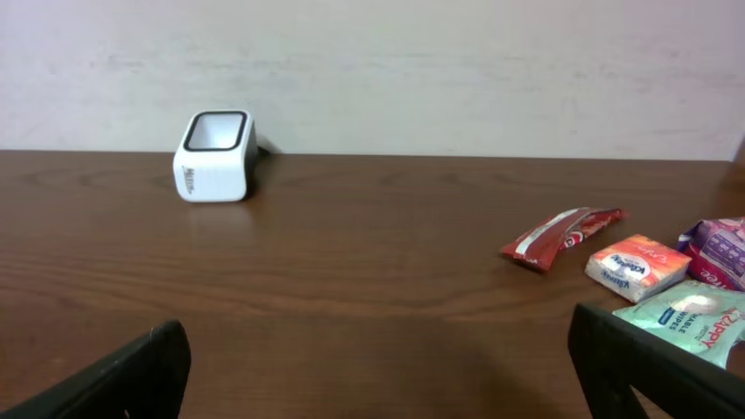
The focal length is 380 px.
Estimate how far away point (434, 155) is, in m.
0.61
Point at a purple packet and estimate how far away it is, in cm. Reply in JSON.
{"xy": [712, 242], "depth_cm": 33.7}
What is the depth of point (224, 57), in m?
0.55
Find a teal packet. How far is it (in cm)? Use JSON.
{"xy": [692, 314], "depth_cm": 27.5}
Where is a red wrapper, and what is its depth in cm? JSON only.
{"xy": [565, 228], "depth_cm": 38.6}
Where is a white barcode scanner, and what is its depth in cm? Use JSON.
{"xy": [218, 150], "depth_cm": 46.5}
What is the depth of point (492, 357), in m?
0.29
